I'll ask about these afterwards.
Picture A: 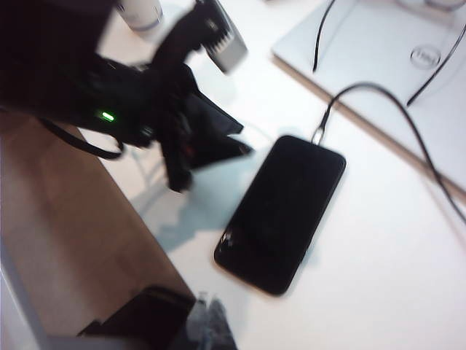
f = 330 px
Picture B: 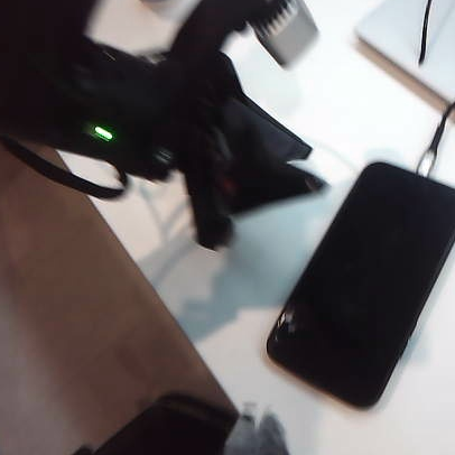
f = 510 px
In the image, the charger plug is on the right.
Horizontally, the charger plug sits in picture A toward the right.
